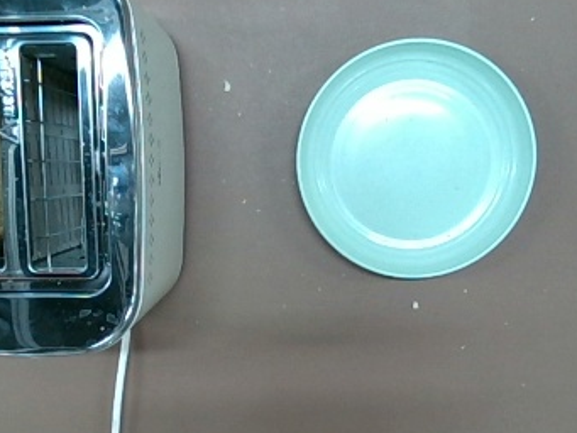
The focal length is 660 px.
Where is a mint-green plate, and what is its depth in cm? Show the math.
Pixel: (417, 139)
Edges: (331, 243), (501, 73)
Apparent size = √((501 − 331)² + (243 − 73)²) = 240 px
Physical size ≈ 19.7 cm
Depth = focal length × physical size ÷ apparent size = 660 × 19.7 ÷ 240 = 54.2 cm
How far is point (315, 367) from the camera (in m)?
0.597
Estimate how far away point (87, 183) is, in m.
0.397
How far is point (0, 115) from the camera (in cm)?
39.6
